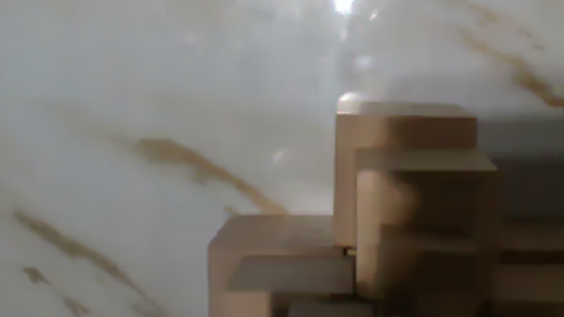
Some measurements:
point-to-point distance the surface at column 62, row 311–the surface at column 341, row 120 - 179 mm.
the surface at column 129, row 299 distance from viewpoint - 385 mm.
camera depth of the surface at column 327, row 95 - 370 mm.
